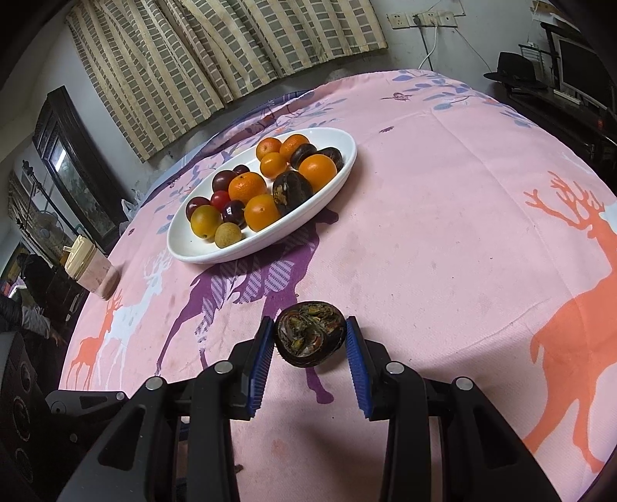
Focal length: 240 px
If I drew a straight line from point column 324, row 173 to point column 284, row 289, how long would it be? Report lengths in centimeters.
Approx. 11.1cm
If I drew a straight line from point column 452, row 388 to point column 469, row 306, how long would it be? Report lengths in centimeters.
Approx. 6.5cm
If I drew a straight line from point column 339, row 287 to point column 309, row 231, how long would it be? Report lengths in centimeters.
Approx. 7.2cm
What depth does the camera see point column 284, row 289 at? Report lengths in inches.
Approx. 7.2in
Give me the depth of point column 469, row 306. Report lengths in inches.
Approx. 4.4in
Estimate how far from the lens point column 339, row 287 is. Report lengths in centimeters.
Approx. 16.3cm
